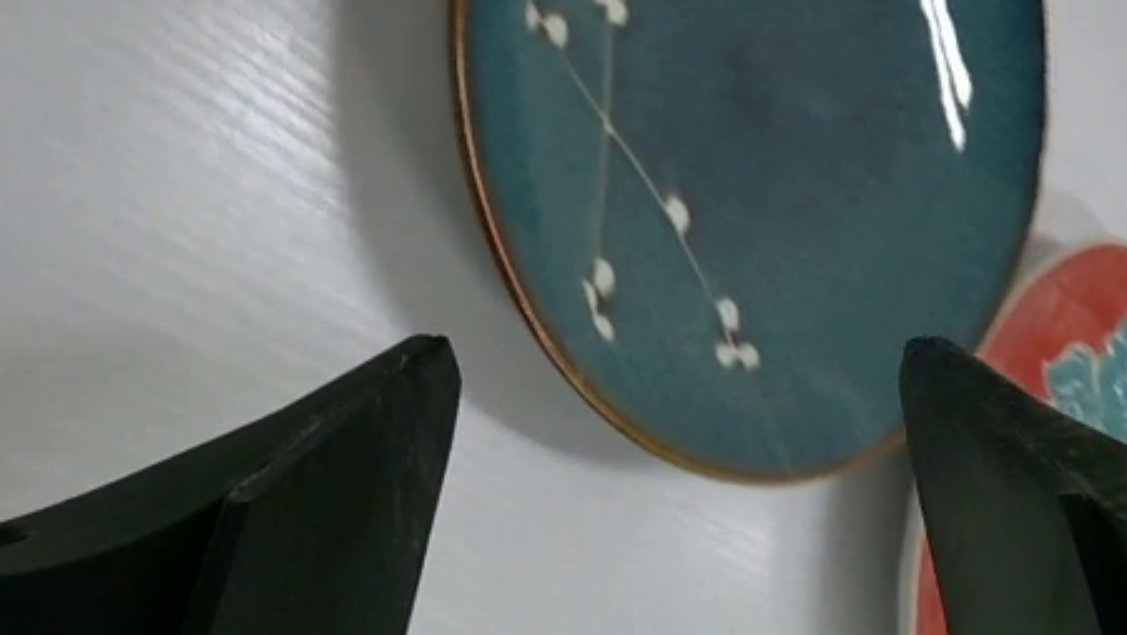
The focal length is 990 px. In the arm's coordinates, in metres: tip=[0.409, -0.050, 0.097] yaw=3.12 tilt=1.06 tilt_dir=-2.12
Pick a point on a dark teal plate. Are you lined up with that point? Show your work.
Dark teal plate: pixel (751, 26)
Spot straight below the gripper: (420, 314)
Error right in the picture ≈ 0.089 m
Error up in the picture ≈ 0.071 m
Picture right, in the arm's axes = (cos(yaw), sin(yaw)) = (cos(3.12), sin(3.12)) = (-1.000, 0.022)
Picture up, in the arm's axes = (-sin(yaw), cos(yaw)) = (-0.022, -1.000)
Move = error right * picture right + error up * picture up = 0.089 * (-1.000, 0.022) + 0.071 * (-0.022, -1.000) = (-0.091, -0.069) m
New position = tip + move = (0.409, -0.050) + (-0.091, -0.069) = (0.318, -0.119) m
Length of the move = sqrt((-0.091)^2 + (-0.069)^2) = 0.114 m
Lined up (within 0.02 m)? 0.114 >= 0.02, so no
